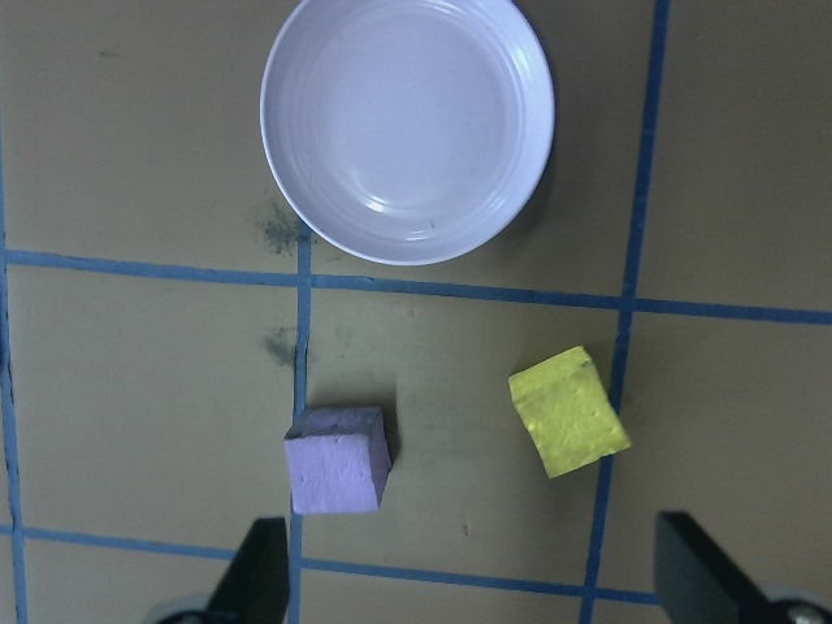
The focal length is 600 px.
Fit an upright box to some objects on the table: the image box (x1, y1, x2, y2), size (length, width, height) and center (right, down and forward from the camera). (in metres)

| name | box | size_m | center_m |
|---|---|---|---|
| yellow cube | [508, 346, 630, 478] | [0.066, 0.058, 0.060] | [0.105, 0.066, 0.427] |
| purple cube | [285, 407, 391, 515] | [0.064, 0.062, 0.060] | [-0.053, 0.105, 0.446] |

